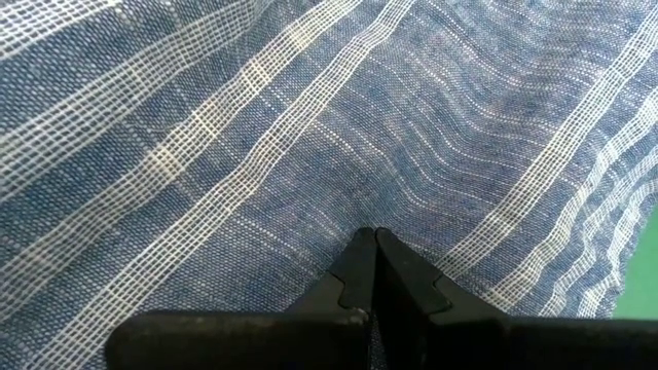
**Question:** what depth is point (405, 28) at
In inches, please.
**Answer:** 5.0

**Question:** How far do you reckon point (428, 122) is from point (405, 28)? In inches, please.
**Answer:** 1.5

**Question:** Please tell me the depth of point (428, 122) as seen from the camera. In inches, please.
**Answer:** 4.9

